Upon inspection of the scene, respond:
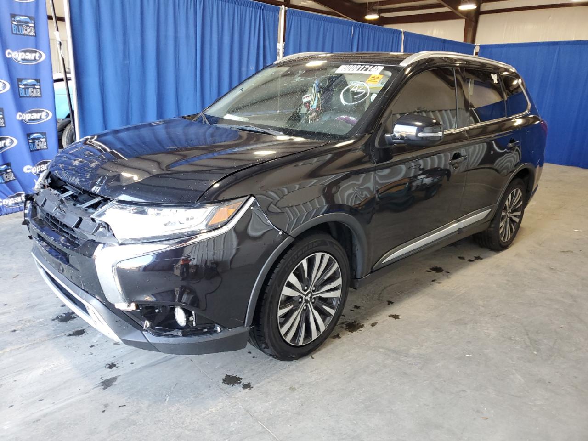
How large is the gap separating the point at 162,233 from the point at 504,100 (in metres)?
3.13

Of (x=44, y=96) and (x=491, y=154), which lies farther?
(x=44, y=96)

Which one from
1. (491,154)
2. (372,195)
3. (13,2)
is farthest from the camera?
(13,2)

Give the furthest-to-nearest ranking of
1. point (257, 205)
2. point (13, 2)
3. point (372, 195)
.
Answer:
point (13, 2)
point (372, 195)
point (257, 205)

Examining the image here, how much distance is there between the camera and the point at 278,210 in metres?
2.05

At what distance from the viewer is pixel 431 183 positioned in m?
2.89

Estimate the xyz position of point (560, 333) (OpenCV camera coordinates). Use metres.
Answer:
(1.72, 0.73, 2.92)

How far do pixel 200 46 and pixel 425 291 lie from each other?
4296 millimetres

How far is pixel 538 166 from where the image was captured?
425 centimetres

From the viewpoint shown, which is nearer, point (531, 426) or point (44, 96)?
point (531, 426)

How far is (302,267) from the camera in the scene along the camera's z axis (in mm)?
2266

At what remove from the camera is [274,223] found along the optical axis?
2.03 metres

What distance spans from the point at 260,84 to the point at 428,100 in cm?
118

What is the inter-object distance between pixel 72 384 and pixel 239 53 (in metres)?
5.17

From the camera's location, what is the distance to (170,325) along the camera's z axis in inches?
76.9

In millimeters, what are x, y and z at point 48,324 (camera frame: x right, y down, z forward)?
(-1472, 623, 2709)

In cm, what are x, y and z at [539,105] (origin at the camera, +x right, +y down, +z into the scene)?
(567, -265, 1048)

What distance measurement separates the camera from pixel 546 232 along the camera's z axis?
16.2ft

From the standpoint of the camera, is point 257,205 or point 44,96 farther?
point 44,96

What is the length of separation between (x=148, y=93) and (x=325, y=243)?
160 inches

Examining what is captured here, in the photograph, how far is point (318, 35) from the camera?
7.38m

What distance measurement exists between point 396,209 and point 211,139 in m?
1.13

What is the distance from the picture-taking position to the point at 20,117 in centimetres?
453
